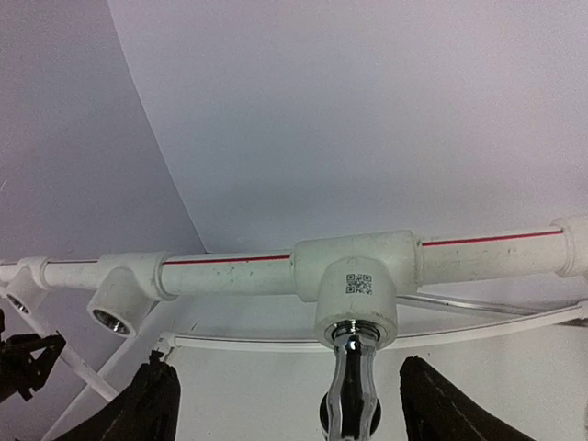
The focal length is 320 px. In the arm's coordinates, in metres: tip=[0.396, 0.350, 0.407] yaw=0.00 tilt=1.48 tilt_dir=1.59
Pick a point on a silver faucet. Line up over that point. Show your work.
Silver faucet: at (350, 406)
Spot straight below the gripper: below the picture
Error right in the picture ≈ 0.015 m
Error up in the picture ≈ 0.000 m
Picture right, in the arm's axes = (cos(yaw), sin(yaw)) = (cos(0.00), sin(0.00)) = (1.000, 0.000)
Picture up, in the arm's axes = (-sin(yaw), cos(yaw)) = (0.000, 1.000)
Move = error right · picture right + error up · picture up = 0.015 · (1.000, 0.000) + 0.000 · (0.000, 1.000) = (0.015, 0.000) m
Goal = tip + move = (0.396, 0.350) + (0.015, 0.000) = (0.411, 0.350) m
Length of the move = √(0.015² + 0.000²) = 0.015 m
Lined up before the move (within 0.02 m)? 0.015 < 0.02, so yes
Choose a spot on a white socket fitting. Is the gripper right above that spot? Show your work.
White socket fitting: at (25, 291)
Spot straight below the gripper: below the picture
Error right in the picture ≈ -0.256 m
Error up in the picture ≈ 0.099 m
Picture right, in the arm's axes = (cos(yaw), sin(yaw)) = (cos(0.00), sin(0.00)) = (1.000, 0.000)
Picture up, in the arm's axes = (-sin(yaw), cos(yaw)) = (0.000, 1.000)
Move = error right · picture right + error up · picture up = -0.256 · (1.000, 0.000) + 0.099 · (0.000, 1.000) = (-0.256, 0.099) m
Goal = tip + move = (0.396, 0.350) + (-0.256, 0.099) = (0.140, 0.449) m
Length of the move = √((-0.256)² + 0.099²) = 0.274 m
Lined up (within 0.02 m)? 0.274 ≥ 0.02, so no
